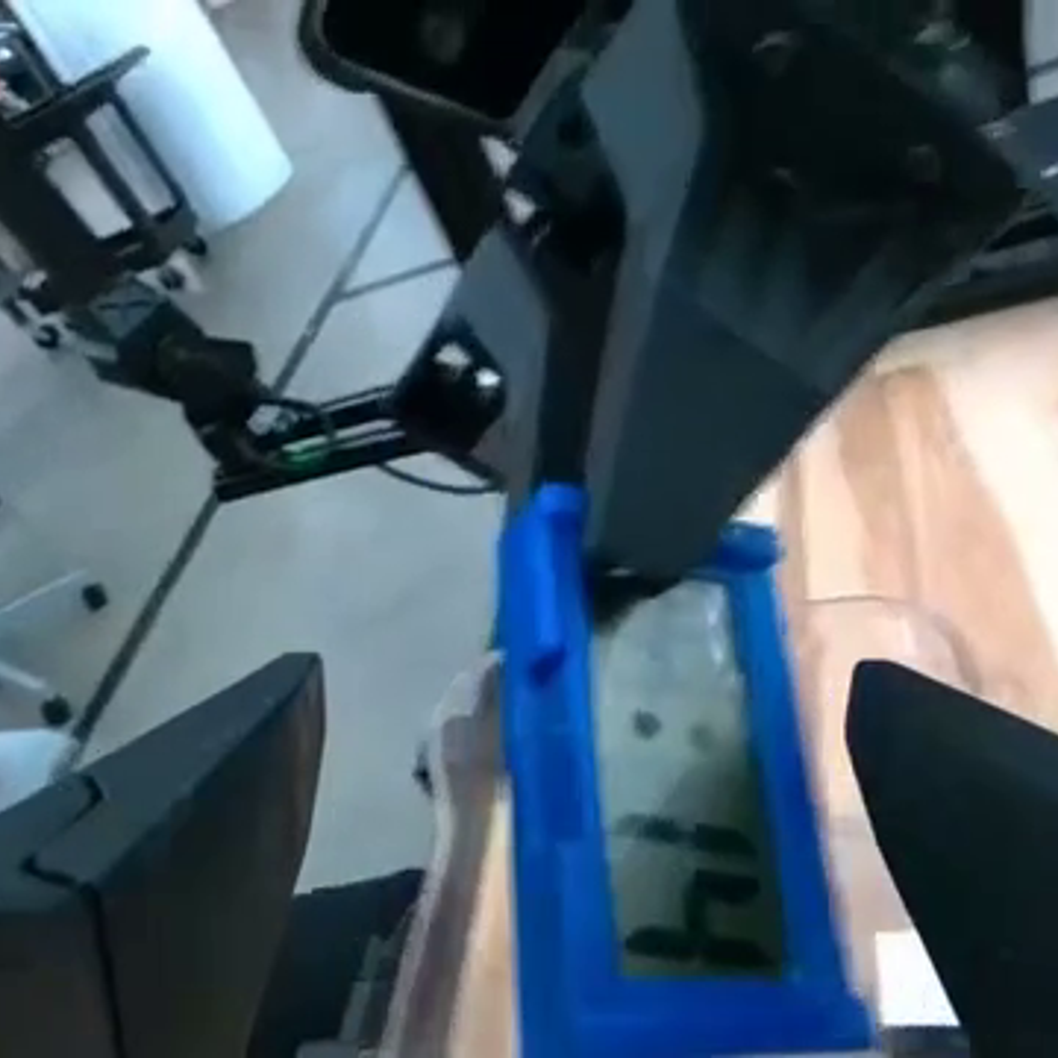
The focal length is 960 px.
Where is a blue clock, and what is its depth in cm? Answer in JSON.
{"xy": [680, 956], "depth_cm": 9.8}
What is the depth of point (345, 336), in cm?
317.6
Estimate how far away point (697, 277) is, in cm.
11.1
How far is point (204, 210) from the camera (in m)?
4.433
